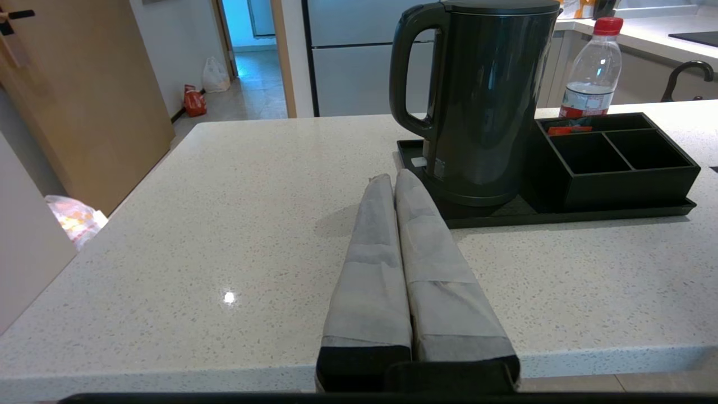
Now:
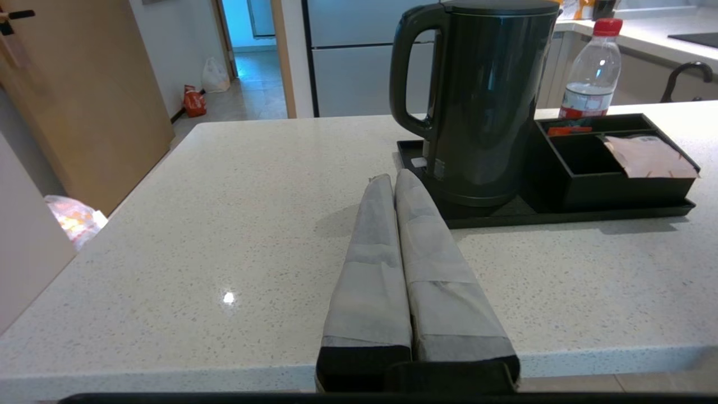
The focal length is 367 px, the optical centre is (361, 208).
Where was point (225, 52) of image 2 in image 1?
[225, 52]
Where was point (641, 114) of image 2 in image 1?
[642, 113]
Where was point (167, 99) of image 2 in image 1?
[167, 98]
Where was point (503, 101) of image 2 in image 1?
[503, 100]
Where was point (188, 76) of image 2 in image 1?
[188, 75]
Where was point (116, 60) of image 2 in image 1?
[117, 60]
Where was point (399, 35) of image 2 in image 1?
[398, 34]
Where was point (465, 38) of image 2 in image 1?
[465, 37]
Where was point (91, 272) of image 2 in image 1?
[91, 273]
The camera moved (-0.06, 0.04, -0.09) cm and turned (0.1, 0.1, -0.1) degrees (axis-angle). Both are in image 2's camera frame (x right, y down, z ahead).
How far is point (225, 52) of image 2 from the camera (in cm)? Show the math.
Same point in image 1: (225, 52)
Lens distortion: small
With the camera's turn undone = (225, 52) rotated by (-0.1, -0.1, 0.1) degrees = (225, 52)
Disparity in x = 225 - 225 = 0 px, too small to triangulate
Estimated depth ≈ 461.4 cm
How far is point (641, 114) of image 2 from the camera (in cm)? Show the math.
Same point in image 1: (642, 113)
Lens distortion: small
With the camera's turn undone = (642, 113) rotated by (-0.1, -0.1, 0.1) degrees = (641, 114)
Disparity in x = 641 - 641 = 0 px, too small to triangulate
Estimated depth ≈ 53.4 cm
